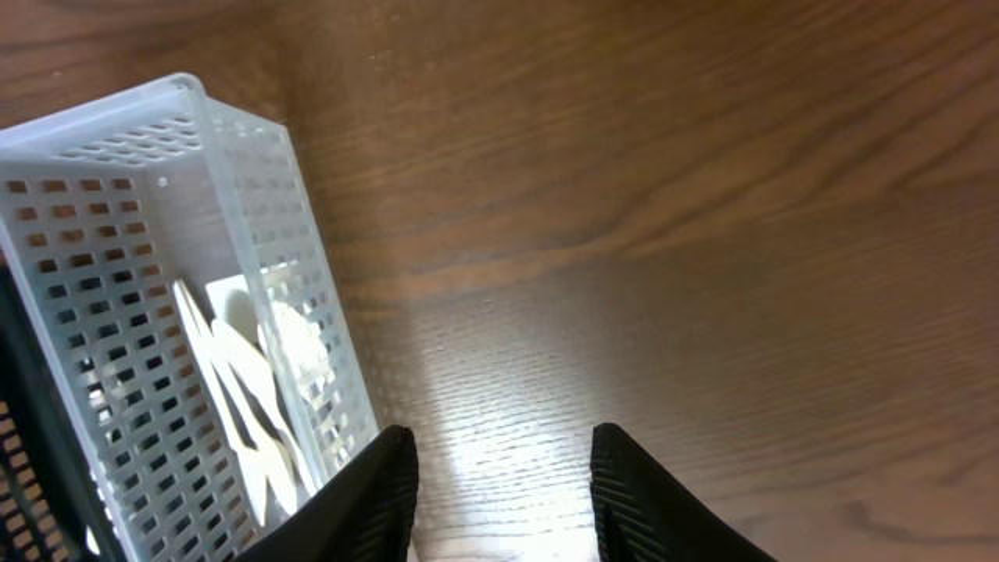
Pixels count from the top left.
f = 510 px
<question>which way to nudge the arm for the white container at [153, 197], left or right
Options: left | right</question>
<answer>left</answer>
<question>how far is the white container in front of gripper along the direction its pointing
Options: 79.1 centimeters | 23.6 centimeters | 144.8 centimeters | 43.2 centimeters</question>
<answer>23.6 centimeters</answer>
